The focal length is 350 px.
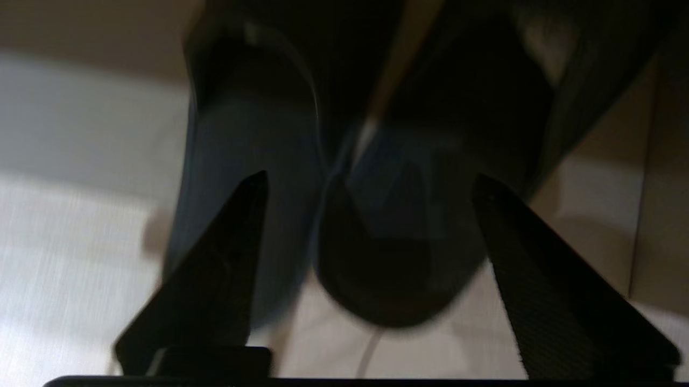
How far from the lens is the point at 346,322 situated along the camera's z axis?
9.74 inches

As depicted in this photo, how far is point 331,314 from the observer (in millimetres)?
249

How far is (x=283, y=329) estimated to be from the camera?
9.87 inches
